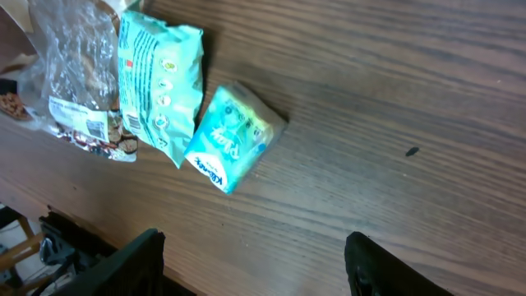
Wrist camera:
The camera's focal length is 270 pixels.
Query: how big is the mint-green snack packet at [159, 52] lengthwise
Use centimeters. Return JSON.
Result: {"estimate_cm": 9.8}
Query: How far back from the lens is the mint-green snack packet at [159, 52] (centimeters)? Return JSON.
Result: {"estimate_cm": 17.4}
